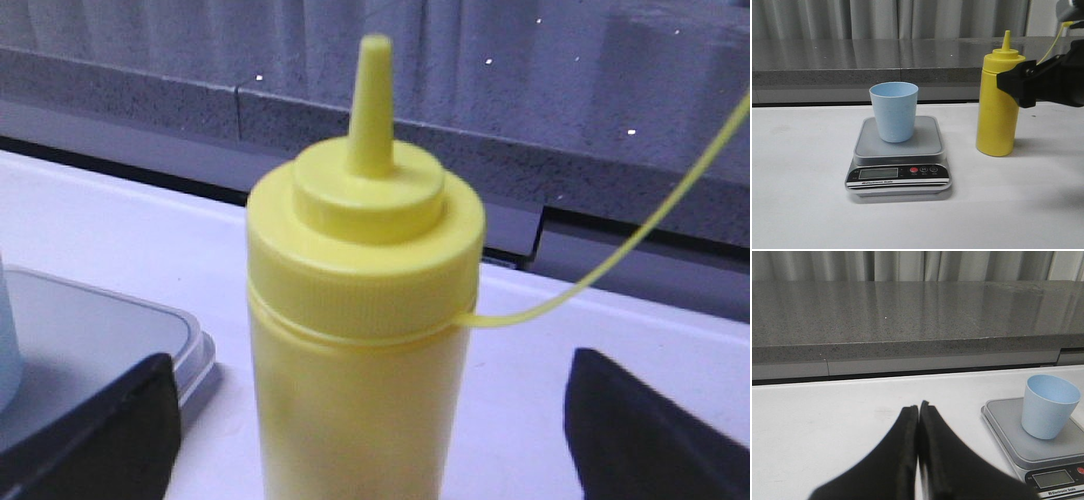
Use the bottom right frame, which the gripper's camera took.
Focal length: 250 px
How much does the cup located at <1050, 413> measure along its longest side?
100mm.

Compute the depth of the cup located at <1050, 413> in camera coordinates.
370mm.

